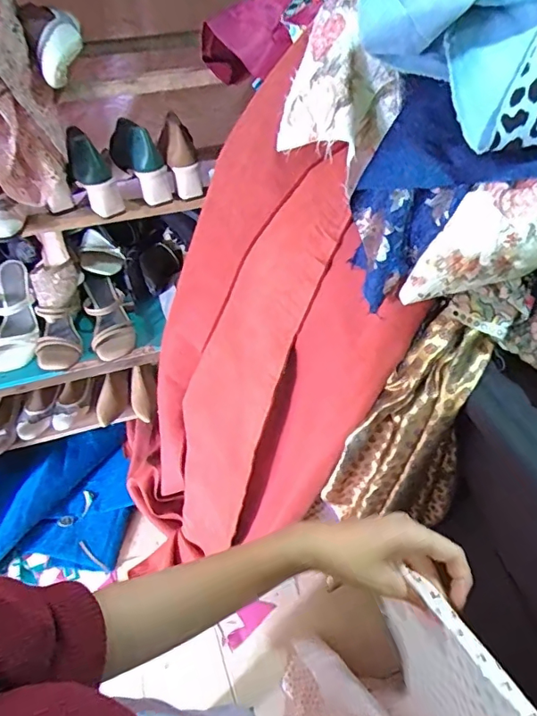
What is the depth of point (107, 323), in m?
0.989
